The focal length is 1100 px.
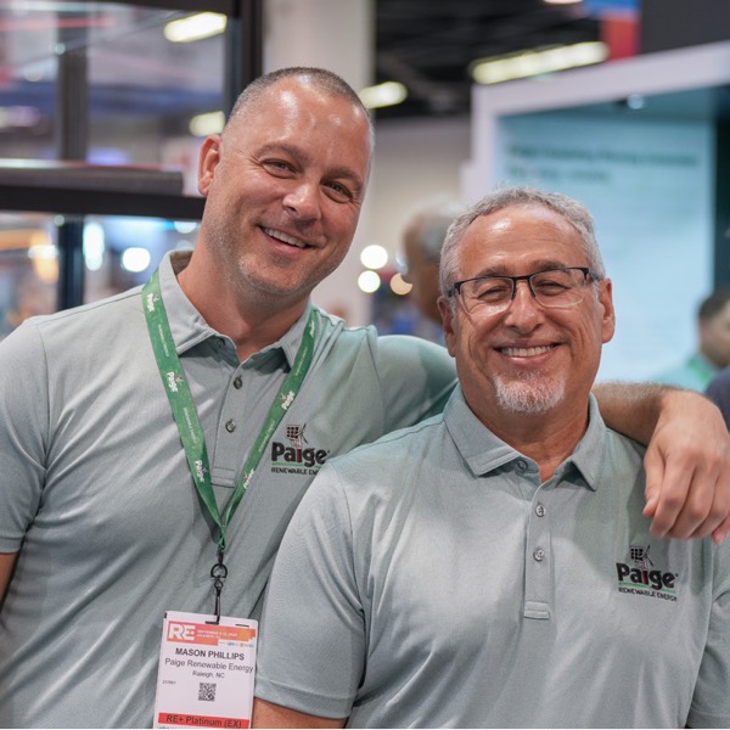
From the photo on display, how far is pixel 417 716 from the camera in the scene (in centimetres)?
183

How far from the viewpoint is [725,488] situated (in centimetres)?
180

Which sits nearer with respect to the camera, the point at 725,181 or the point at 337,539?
the point at 337,539

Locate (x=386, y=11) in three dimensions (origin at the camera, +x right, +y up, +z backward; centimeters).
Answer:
(28, 462, -1437)

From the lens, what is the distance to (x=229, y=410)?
1989mm

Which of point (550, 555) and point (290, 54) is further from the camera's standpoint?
point (290, 54)

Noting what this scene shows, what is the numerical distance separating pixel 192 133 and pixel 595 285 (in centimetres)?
229

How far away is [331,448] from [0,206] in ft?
2.80

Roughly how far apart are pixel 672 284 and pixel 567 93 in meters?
1.10

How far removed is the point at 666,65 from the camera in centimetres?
470

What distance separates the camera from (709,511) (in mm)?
1774

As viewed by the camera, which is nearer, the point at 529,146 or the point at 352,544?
the point at 352,544

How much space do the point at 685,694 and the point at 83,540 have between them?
3.48 ft

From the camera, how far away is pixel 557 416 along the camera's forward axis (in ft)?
6.47

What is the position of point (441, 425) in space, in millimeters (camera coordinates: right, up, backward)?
(141, -111, -2033)

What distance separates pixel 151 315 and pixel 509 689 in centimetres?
92

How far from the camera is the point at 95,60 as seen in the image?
3.36 meters

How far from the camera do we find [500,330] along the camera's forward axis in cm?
195

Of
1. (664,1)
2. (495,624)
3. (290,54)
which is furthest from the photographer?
(290,54)

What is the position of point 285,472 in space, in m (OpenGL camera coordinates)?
(-0.14, -0.19, -1.99)

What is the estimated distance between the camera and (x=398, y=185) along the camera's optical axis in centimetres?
1733

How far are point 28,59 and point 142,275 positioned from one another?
1.45 m

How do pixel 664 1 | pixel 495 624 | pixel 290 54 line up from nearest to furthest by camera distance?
1. pixel 495 624
2. pixel 664 1
3. pixel 290 54
